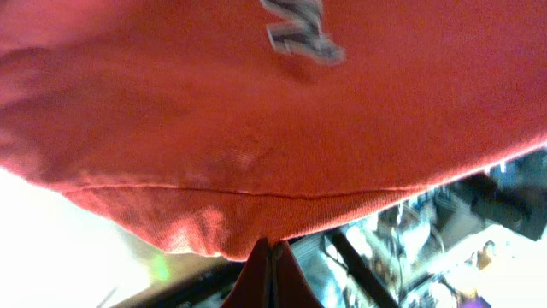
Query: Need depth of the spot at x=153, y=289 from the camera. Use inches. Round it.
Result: 13 in
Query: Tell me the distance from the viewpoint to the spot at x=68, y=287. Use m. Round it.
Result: 0.25 m
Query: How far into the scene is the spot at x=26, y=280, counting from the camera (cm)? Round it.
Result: 23 cm
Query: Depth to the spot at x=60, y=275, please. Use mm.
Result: 240 mm
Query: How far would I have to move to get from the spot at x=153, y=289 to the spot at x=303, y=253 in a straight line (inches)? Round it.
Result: 8 in
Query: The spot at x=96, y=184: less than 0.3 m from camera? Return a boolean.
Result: true
